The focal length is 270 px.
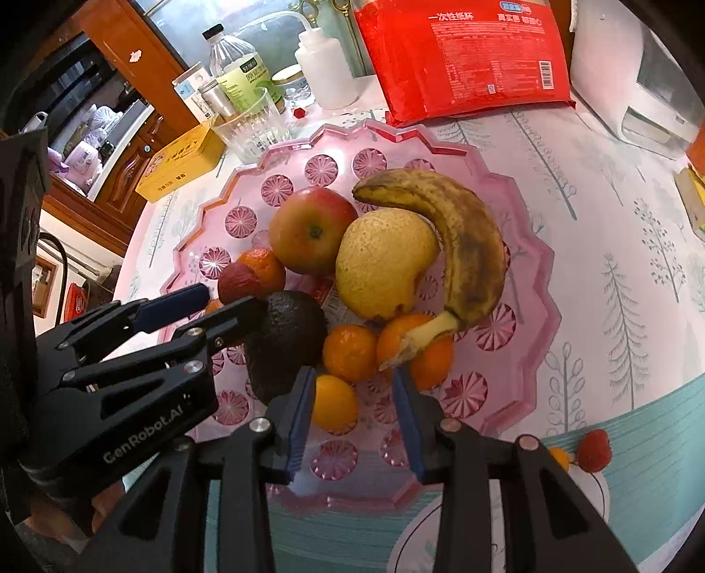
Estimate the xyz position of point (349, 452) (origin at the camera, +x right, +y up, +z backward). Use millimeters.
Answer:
(-2, -87, -142)

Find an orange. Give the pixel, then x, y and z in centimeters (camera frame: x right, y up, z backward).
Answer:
[333, 407], at (-1.2, -6.1, -14.9)

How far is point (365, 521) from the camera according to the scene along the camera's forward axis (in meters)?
0.158

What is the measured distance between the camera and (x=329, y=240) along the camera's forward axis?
18.1cm

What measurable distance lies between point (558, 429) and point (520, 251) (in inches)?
5.44

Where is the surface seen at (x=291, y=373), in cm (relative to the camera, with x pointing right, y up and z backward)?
(-3.8, -4.3, -15.7)

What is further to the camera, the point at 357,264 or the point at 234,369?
the point at 234,369

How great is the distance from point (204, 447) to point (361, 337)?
0.112 metres

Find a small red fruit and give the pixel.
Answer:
(594, 449)

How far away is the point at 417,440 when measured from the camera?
3.00 inches

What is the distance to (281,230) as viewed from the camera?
178mm

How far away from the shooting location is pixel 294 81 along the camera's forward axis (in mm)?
286

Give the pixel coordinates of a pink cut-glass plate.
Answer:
(542, 282)

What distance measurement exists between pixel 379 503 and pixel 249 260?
6.98 inches

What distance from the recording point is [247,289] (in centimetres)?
16.4

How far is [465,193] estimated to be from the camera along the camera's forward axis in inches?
5.52

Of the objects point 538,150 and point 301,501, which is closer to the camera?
point 301,501

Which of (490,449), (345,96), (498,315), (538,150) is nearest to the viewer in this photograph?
(490,449)

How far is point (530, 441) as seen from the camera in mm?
64

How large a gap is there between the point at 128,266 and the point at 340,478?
0.469 m
